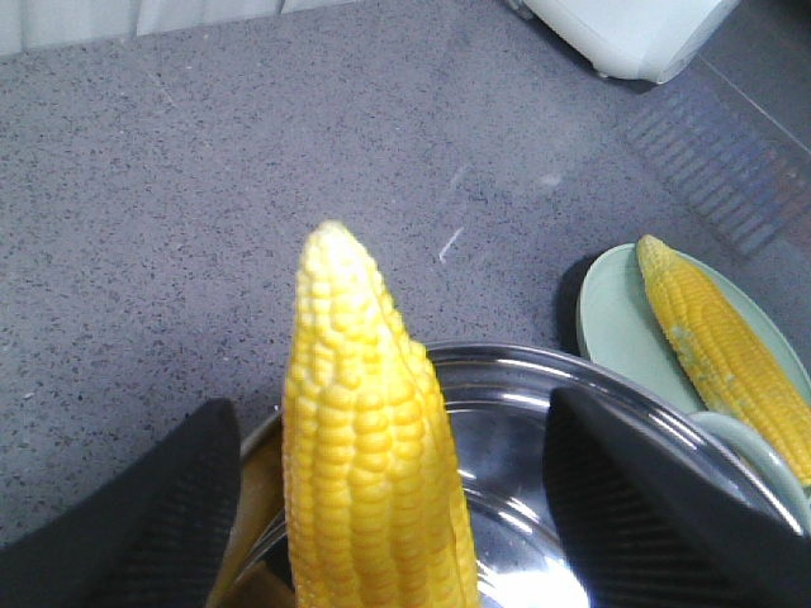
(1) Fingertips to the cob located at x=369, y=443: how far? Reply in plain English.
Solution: The cob located at x=369, y=443 lies roughly 2 centimetres from the fingertips.
